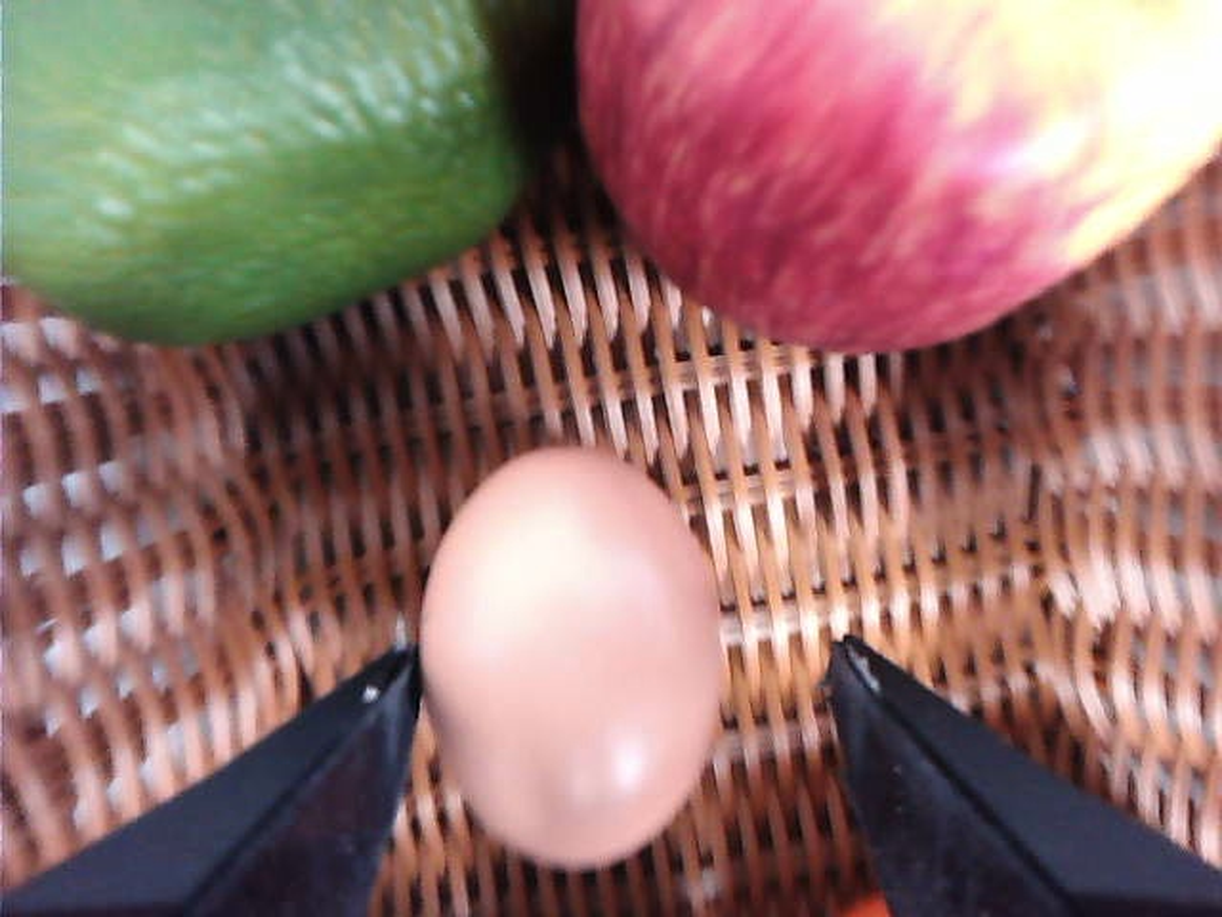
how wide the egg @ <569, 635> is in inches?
I'd put it at 1.6 inches.

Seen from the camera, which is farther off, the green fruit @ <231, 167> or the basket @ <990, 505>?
Looks like the basket.

